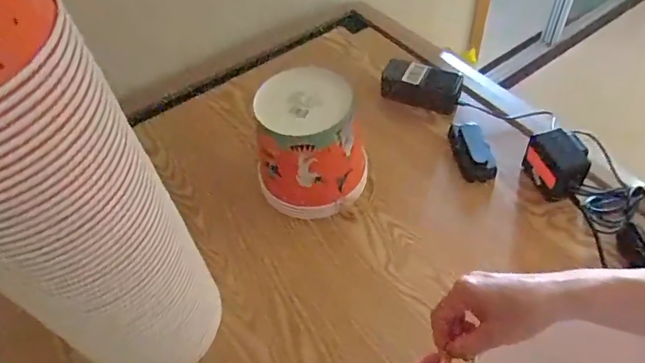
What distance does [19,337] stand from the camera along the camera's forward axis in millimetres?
603

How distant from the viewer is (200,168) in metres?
0.785

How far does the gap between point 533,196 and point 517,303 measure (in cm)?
33.8

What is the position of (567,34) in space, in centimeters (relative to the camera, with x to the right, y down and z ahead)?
(110.1, -65.8, 218.6)

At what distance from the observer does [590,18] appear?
2.277 m

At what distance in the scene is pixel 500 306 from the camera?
412 millimetres

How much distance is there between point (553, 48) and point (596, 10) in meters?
0.267

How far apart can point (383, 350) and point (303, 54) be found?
1.867 ft

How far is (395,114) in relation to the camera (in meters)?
0.814

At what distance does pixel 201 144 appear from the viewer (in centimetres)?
82.3

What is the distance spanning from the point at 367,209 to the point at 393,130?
16.0cm

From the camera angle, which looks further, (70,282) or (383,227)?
(383,227)

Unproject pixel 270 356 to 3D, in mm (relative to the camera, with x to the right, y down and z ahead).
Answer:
(-62, 209, 579)

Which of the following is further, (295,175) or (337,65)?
(337,65)

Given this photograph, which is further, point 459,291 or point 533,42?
point 533,42

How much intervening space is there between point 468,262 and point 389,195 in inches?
5.65

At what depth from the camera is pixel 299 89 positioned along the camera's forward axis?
0.658 m

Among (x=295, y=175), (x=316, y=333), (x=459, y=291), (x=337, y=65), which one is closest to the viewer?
(x=459, y=291)

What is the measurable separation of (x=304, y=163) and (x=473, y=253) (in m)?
0.260

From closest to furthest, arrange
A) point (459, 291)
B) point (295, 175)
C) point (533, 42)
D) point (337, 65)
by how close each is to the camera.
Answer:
point (459, 291)
point (295, 175)
point (337, 65)
point (533, 42)

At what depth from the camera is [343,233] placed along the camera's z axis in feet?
2.227

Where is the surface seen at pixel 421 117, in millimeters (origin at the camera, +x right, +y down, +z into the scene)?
(166, -108, 816)

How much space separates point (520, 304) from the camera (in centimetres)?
40.7
